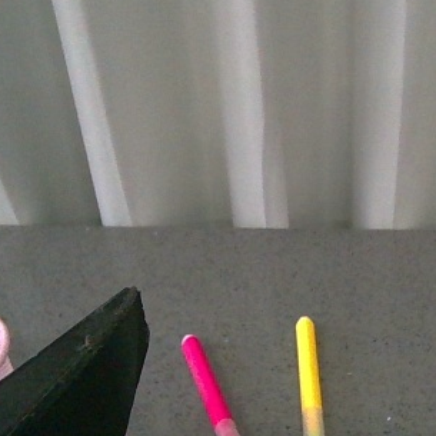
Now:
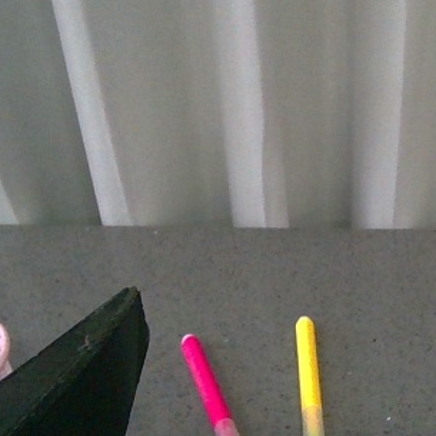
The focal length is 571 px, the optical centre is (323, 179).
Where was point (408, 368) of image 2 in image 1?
[408, 368]
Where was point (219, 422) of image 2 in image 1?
[219, 422]
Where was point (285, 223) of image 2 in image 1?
[285, 224]
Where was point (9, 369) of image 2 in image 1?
[9, 367]
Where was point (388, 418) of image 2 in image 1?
[388, 418]
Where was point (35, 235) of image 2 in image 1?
[35, 235]
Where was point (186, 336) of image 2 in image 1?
[186, 336]
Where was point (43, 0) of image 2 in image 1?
[44, 1]
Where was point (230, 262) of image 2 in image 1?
[231, 262]
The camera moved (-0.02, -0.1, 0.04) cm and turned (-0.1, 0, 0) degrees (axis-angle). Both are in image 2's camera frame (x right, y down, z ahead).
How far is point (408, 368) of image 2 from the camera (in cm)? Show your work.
In image 1: (408, 368)
Lens distortion: small
Without the rotation = (408, 368) rotated by (0.1, 0, 0) degrees = (408, 367)
Shift in y = 367 − 368 = -1 px, too small to triangulate
Depth ≈ 46.5 cm
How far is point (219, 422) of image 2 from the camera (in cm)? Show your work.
In image 1: (219, 422)
Lens distortion: small
Without the rotation = (219, 422) rotated by (0.1, 0, 0) degrees = (219, 421)
Shift in y = 421 − 422 = -1 px, too small to triangulate
Depth ≈ 40.7 cm
